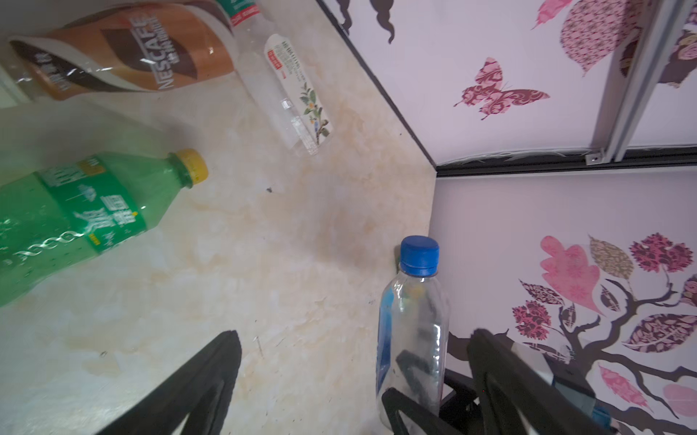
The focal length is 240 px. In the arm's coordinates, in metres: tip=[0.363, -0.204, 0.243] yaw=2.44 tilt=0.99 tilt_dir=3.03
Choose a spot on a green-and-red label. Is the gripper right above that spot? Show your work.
Green-and-red label: at (95, 201)
Going straight down, the gripper lands at: (162, 267)
Gap right in the image ≈ -0.051 m
Gap up in the image ≈ 0.056 m
Image right, in the arm's axes = (cos(yaw), sin(yaw)) = (cos(2.44), sin(2.44)) = (-0.764, 0.645)
Image up, in the arm's axes = (-sin(yaw), cos(yaw)) = (-0.645, -0.764)
Move = gap right × image right + gap up × image up = -0.051 × (-0.764, 0.645) + 0.056 × (-0.645, -0.764) = (0.003, -0.076) m
Goal = tip + move = (0.363, -0.204) + (0.003, -0.076) = (0.366, -0.280) m
Length of the move = √(0.003² + (-0.076)²) = 0.076 m
Lined up (within 0.02 m)? 0.076 ≥ 0.02, so no
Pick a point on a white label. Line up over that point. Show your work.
White label: at (281, 56)
Going straight down, the gripper lands at: (162, 267)
Gap right in the image ≈ 0.088 m
Gap up in the image ≈ 0.209 m
Image right, in the arm's axes = (cos(yaw), sin(yaw)) = (cos(2.44), sin(2.44)) = (-0.764, 0.645)
Image up, in the arm's axes = (-sin(yaw), cos(yaw)) = (-0.645, -0.764)
Move = gap right × image right + gap up × image up = 0.088 × (-0.764, 0.645) + 0.209 × (-0.645, -0.764) = (-0.202, -0.103) m
Goal = tip + move = (0.363, -0.204) + (-0.202, -0.103) = (0.161, -0.307) m
Length of the move = √((-0.202)² + (-0.103)²) = 0.227 m
Lined up before the move (within 0.02 m)? 0.227 ≥ 0.02, so no
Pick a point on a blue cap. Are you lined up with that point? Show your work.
Blue cap: at (419, 249)
Going straight down, the gripper lands at: (162, 267)
Gap right in the image ≈ 0.103 m
Gap up in the image ≈ 0.023 m
Image right, in the arm's axes = (cos(yaw), sin(yaw)) = (cos(2.44), sin(2.44)) = (-0.764, 0.645)
Image up, in the arm's axes = (-sin(yaw), cos(yaw)) = (-0.645, -0.764)
Move = gap right × image right + gap up × image up = 0.103 × (-0.764, 0.645) + 0.023 × (-0.645, -0.764) = (-0.094, 0.049) m
Goal = tip + move = (0.363, -0.204) + (-0.094, 0.049) = (0.269, -0.155) m
Length of the move = √((-0.094)² + 0.049²) = 0.106 m
Lined up (within 0.02 m)? 0.106 ≥ 0.02, so no
